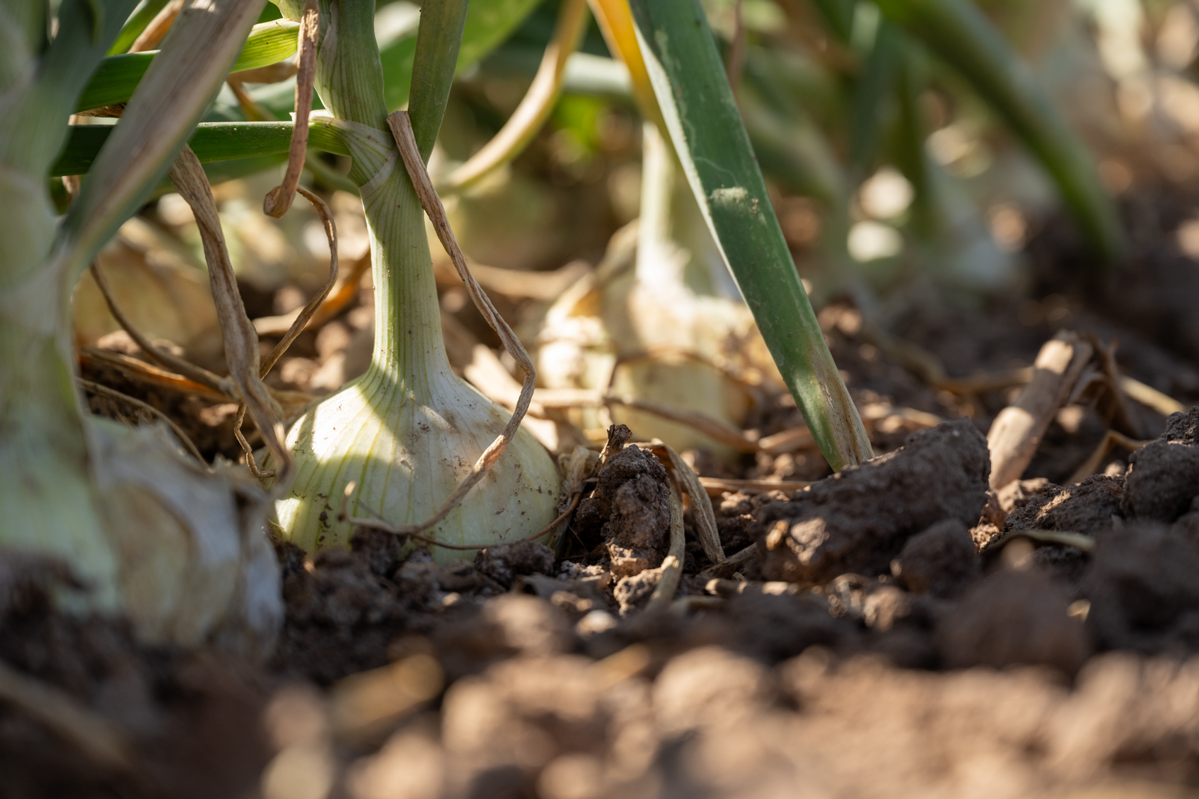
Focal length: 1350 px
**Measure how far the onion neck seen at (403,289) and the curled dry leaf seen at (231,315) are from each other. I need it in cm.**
4.9cm

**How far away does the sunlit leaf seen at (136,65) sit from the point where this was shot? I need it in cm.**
34.1cm

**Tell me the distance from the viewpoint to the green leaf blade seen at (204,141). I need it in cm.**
35.7cm

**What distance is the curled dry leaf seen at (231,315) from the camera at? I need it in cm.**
35.0cm

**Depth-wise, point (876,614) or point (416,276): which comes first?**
point (876,614)

